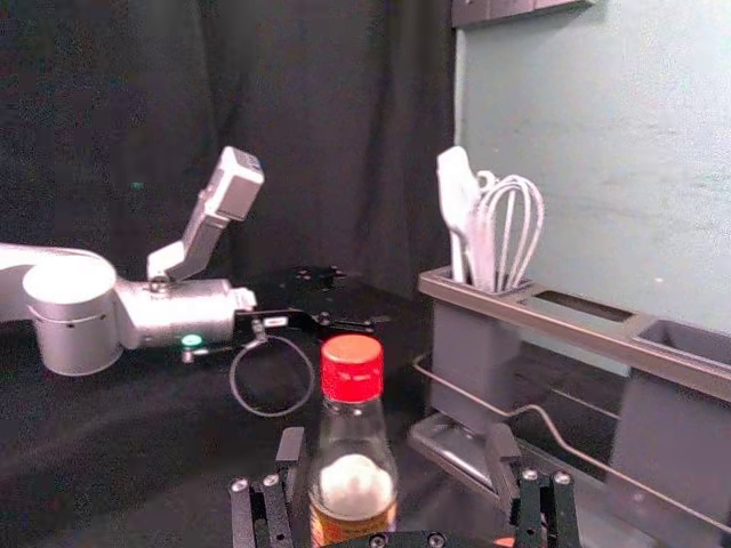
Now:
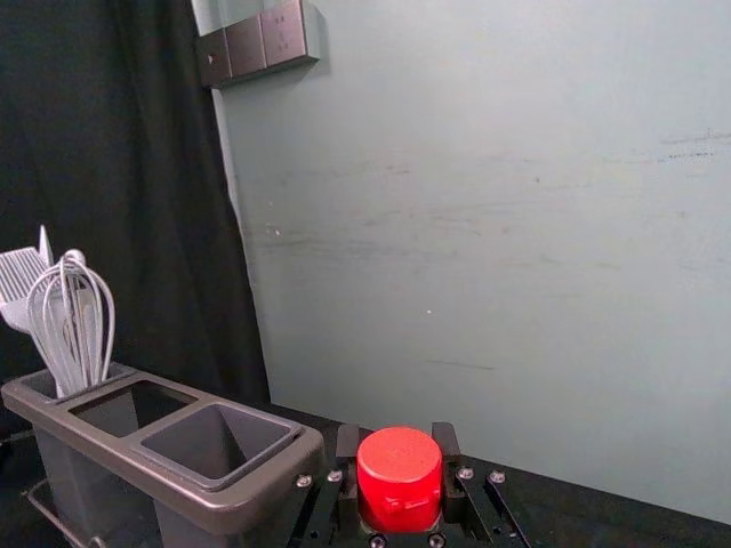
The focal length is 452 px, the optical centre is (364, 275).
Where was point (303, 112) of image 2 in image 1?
[558, 60]
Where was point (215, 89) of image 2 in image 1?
[461, 30]
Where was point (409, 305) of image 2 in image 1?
[636, 270]
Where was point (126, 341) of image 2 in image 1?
[344, 261]
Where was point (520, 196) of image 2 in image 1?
out of view
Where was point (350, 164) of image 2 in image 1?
[602, 119]
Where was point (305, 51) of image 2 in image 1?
out of view
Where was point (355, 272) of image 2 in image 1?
[579, 229]
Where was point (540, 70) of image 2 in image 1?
out of view
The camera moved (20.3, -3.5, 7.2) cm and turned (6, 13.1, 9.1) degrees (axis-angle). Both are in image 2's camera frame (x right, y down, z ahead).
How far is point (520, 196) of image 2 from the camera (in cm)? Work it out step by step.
Match in image 1: out of view, so can't triangulate
Depth by eye ~ 63.7 cm
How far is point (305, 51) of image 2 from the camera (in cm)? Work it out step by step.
Match in image 1: out of view, so can't triangulate
Depth by eye ~ 72.0 cm
